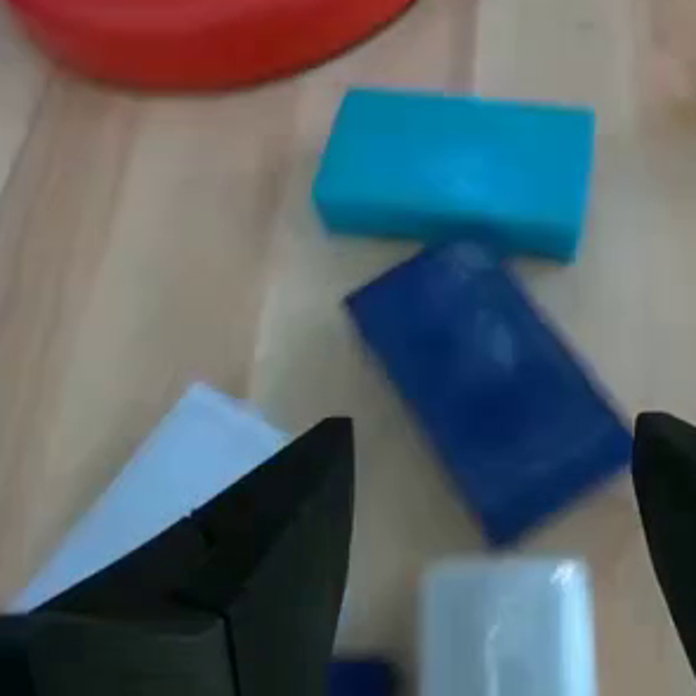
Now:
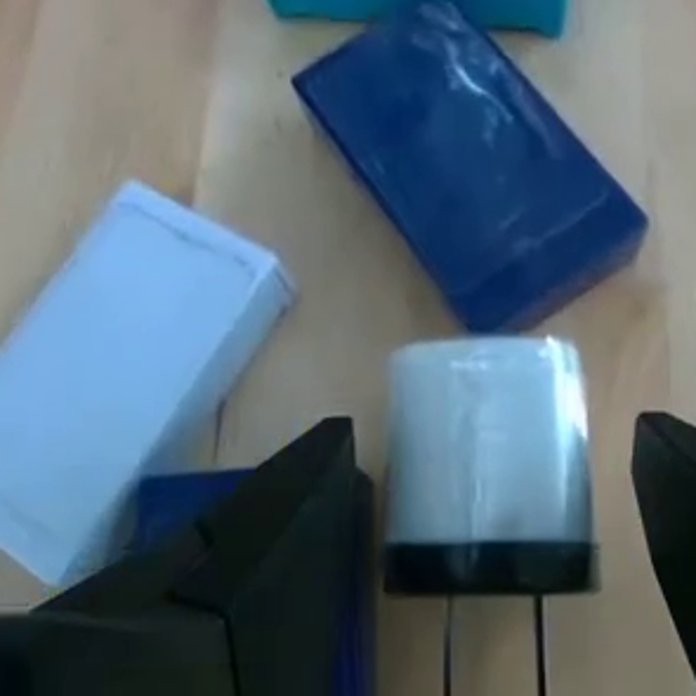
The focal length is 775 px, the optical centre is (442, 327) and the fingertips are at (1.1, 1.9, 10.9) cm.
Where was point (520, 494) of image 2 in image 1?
out of view
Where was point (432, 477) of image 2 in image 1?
[457, 684]
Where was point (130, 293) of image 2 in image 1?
[191, 488]
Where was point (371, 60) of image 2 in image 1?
[411, 288]
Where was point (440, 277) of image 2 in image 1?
[465, 490]
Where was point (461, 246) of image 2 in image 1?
[484, 463]
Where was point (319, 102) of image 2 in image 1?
[366, 322]
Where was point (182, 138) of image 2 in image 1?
[238, 333]
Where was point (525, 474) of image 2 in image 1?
[536, 686]
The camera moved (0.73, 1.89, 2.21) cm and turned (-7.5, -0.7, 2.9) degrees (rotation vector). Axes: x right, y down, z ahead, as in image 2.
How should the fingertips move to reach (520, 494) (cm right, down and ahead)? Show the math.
Match in image 1: out of view, so can't triangulate
Depth ≈ 9.9 cm
Right of the camera = (x − centre x) × depth ÷ focal length = (520 − 442) × 9.9 ÷ 775 = 1.0 cm
Down from the camera = (y − centre y) × depth ÷ focal length = (494 − 327) × 9.9 ÷ 775 = 2.1 cm
Offset = (right, down, depth) − fingertips = (1.0, 2.1, 9.9) − (1.1, 1.9, 10.9) = (-0.1, 0.2, -1.0) cm
Would closing now pinch that exact spot? yes
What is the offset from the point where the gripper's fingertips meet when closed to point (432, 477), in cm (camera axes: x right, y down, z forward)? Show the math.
Match in image 1: (457, 684)
Lens distortion: small
With the camera's turn undone = (457, 684) rotated by (7.5, 0.7, -2.9) degrees = (480, 566)
Disparity in y = 566 − 477 = 89 px
Pixels from centre = 566 − 327 = 239 px
Depth = (focal length × move down − pixels from centre × move ahead) ÷ disparity = (775 × 1.89 − 239 × 2.21) ÷ 89 = (1464.75 − 528.19) ÷ 89 = 936.56 ÷ 89 = 10.5 cm
Right of the camera = (x − centre x) × depth ÷ focal length = (432 − 442) × 10.5 ÷ 775 = -0.1 cm
Down from the camera = (y − centre y) × depth ÷ focal length = (477 − 327) × 10.5 ÷ 775 = 2.0 cm
Offset = (right, down, depth) − fingertips = (-0.1, 2.0, 10.5) − (1.1, 1.9, 10.9) = (-1.2, 0.1, -0.4) cm
Would closing now pinch that exact spot? yes
